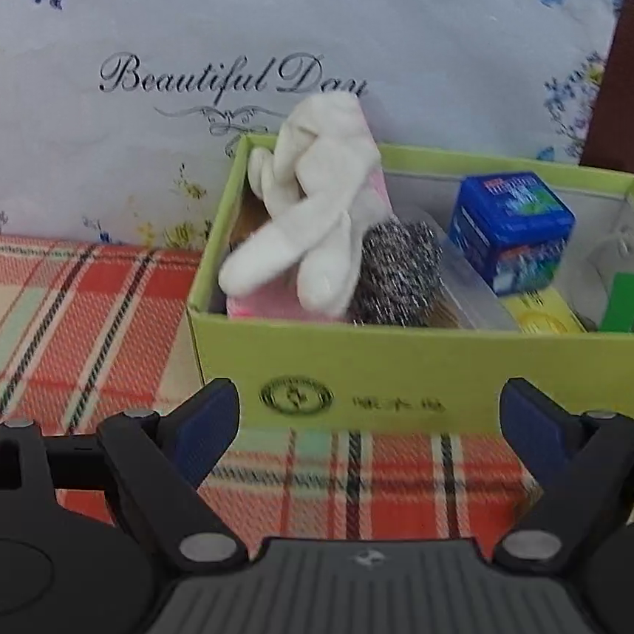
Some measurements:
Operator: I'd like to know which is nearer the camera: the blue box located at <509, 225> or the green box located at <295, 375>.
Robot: The green box
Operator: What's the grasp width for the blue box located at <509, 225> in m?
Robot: ~0.078m
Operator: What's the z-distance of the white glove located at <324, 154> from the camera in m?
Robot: ~0.282m
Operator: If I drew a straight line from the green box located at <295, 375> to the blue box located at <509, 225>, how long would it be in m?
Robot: ~0.136m
